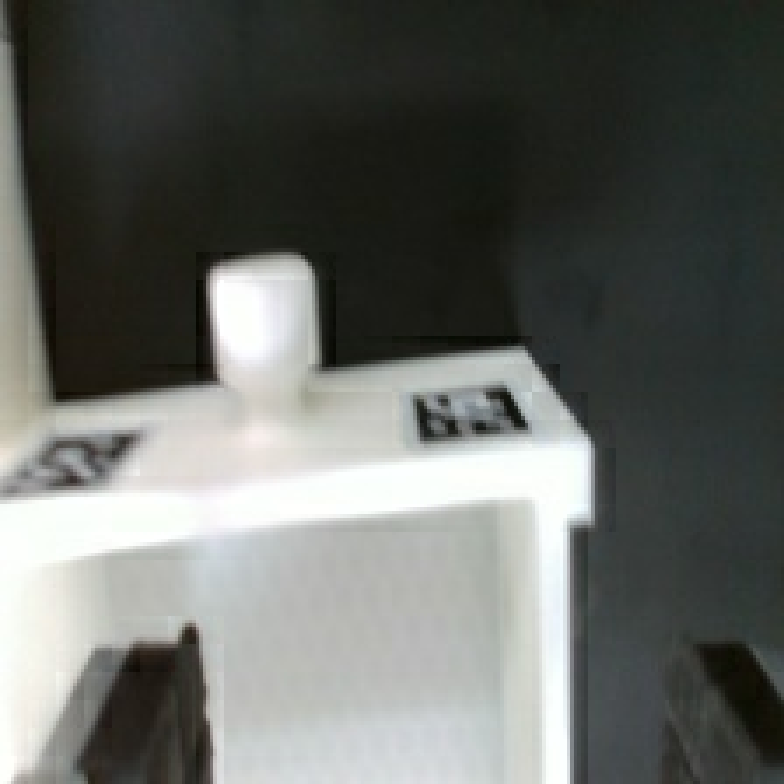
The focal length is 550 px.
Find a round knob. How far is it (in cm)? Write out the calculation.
Position in the image: (264, 323)
Opposite edges: (210, 337), (315, 331)
Span in pixels = sqrt((315 - 210)^2 + (337 - 331)^2) = 105 px
Real span ≈ 1.9 cm
Depth = focal length * real span / span in pixels = 550 * 1.9 / 105 = 10.0 cm
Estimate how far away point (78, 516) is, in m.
0.092
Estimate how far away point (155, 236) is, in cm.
12.9
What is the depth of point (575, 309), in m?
0.134
